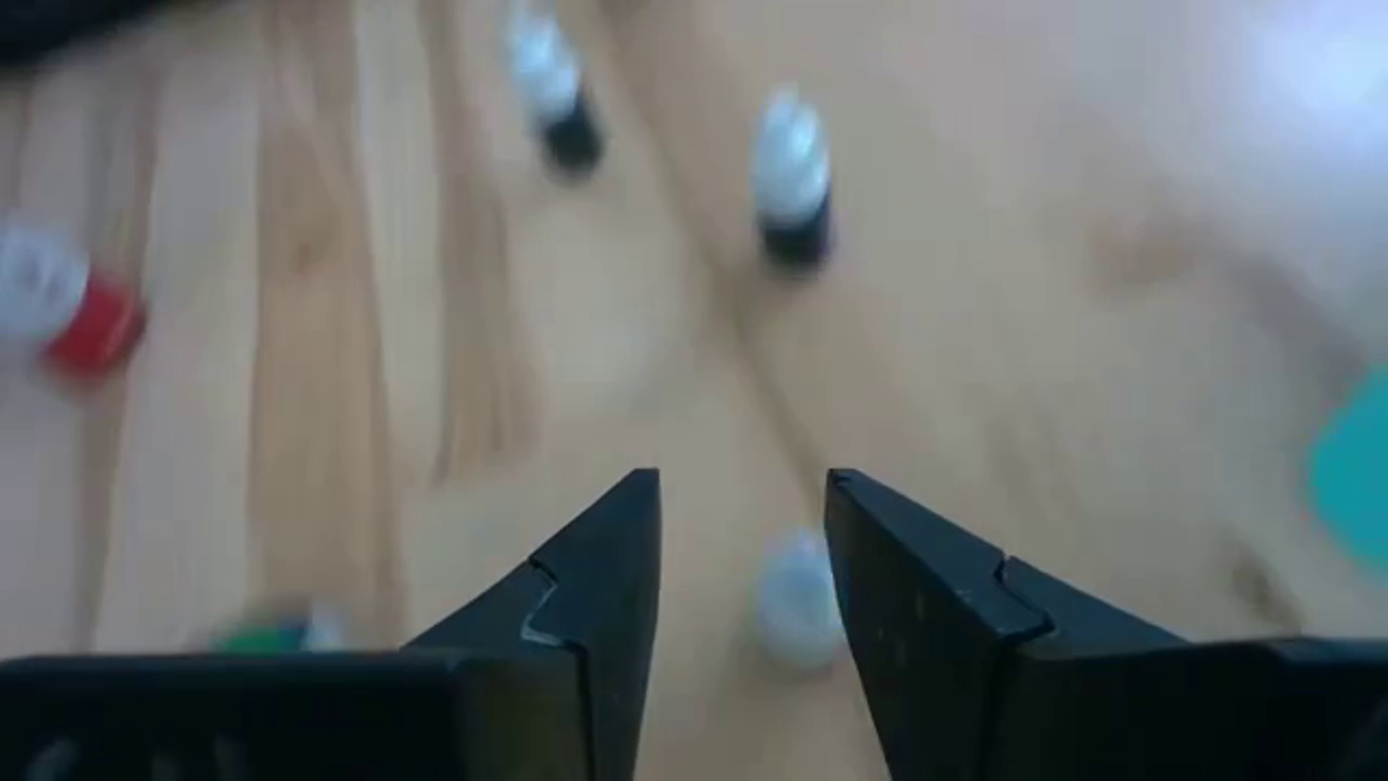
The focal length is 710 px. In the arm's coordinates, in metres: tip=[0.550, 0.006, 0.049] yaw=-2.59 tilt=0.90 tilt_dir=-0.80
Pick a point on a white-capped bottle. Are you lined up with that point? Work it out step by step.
White-capped bottle: at (792, 602)
Going straight down, the gripper lands at: (799, 586)
Offset right in the picture ≈ -0.002 m
Offset up in the picture ≈ -0.003 m
Picture right, in the arm's axes = (cos(yaw), sin(yaw)) = (cos(-2.59), sin(-2.59)) = (-0.852, -0.524)
Picture up, in the arm's axes = (-sin(yaw), cos(yaw)) = (0.524, -0.852)
Move = offset right × picture right + offset up × picture up = -0.002 × (-0.852, -0.524) + (-0.003) × (0.524, -0.852) = (0.000, 0.004) m
New position = tip + move = (0.550, 0.006) + (0.000, 0.004) = (0.550, 0.010) m
Distance to move = √(0.000² + 0.004²) = 0.004 m
Lined up (within 0.02 m)? 0.004 < 0.02, so yes
